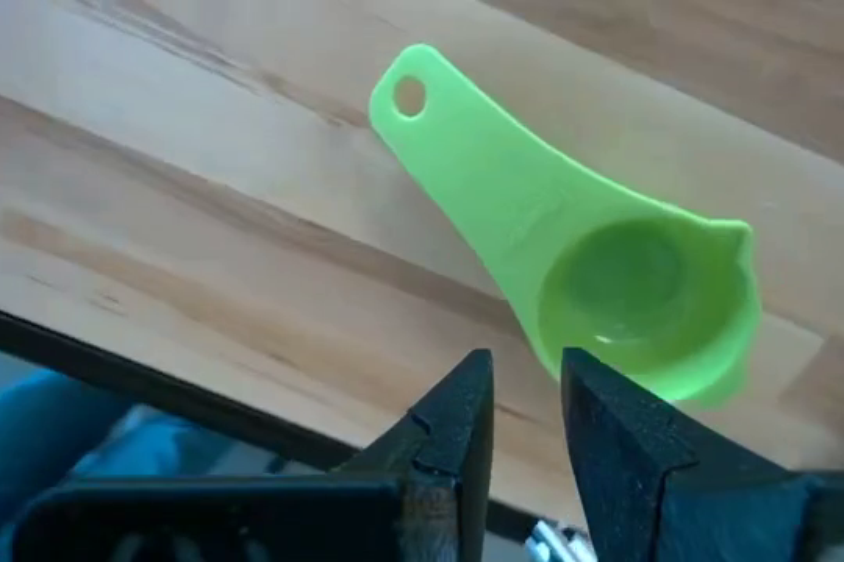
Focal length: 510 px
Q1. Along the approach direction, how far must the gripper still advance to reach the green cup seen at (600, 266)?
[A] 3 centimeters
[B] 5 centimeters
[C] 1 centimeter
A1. B

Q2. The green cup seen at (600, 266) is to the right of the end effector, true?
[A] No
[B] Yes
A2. B

